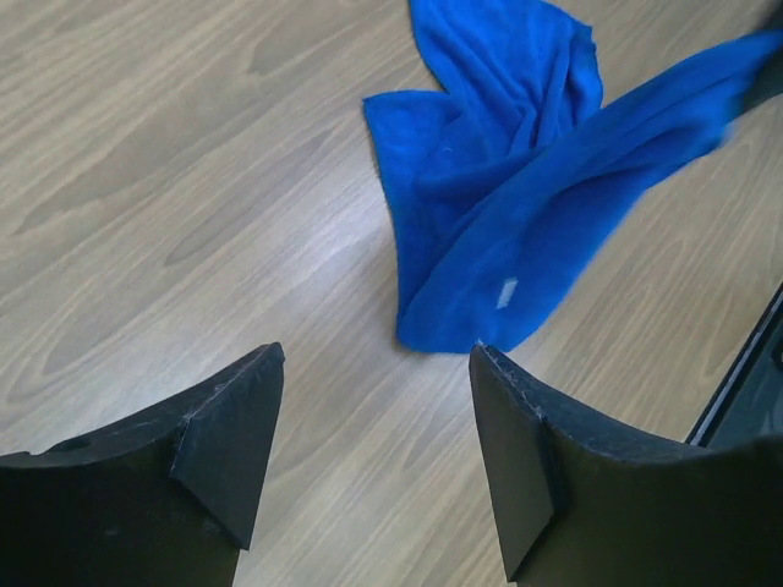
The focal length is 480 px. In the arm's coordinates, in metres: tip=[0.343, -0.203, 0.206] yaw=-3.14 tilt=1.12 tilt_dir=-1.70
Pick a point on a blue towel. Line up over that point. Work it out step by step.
Blue towel: at (523, 201)
Where the gripper would land: (316, 381)
Error right in the image ≈ 0.094 m
Error up in the image ≈ 0.089 m
Image right, in the arm's axes = (cos(yaw), sin(yaw)) = (cos(-3.14), sin(-3.14)) = (-1.000, -0.002)
Image up, in the arm's axes = (-sin(yaw), cos(yaw)) = (0.002, -1.000)
Move = error right * image right + error up * image up = 0.094 * (-1.000, -0.002) + 0.089 * (0.002, -1.000) = (-0.094, -0.089) m
Goal = tip + move = (0.343, -0.203) + (-0.094, -0.089) = (0.249, -0.292) m
Length of the move = sqrt((-0.094)^2 + (-0.089)^2) = 0.129 m
Lined up before the move (within 0.02 m)? 0.129 >= 0.02, so no
